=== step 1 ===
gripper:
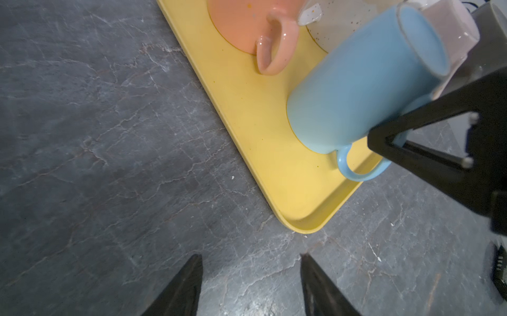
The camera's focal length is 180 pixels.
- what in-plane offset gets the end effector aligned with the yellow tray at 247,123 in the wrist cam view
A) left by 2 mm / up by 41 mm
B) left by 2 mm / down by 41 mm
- A)
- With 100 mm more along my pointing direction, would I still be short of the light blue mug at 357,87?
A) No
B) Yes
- A)
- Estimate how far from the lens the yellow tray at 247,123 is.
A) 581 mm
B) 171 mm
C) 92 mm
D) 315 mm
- B)
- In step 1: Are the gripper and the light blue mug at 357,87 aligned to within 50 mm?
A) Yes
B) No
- B)
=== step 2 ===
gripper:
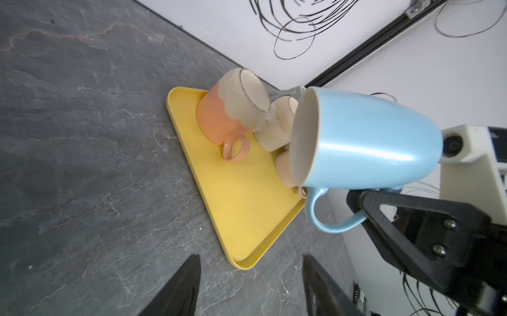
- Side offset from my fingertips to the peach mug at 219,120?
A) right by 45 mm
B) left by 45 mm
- B)
